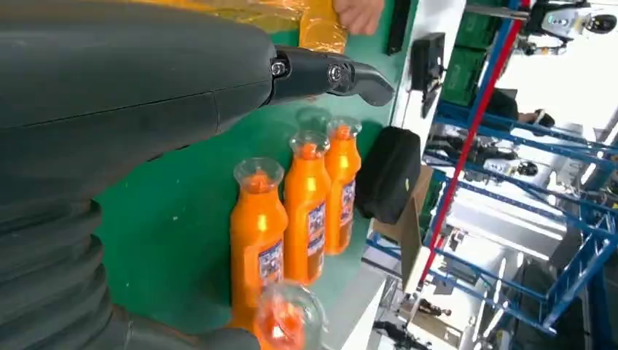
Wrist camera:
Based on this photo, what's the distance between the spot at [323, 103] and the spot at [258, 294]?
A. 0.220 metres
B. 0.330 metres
B.
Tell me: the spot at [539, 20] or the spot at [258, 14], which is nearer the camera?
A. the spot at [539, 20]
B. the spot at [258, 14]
B.
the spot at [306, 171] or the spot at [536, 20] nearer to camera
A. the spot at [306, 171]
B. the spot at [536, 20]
A.
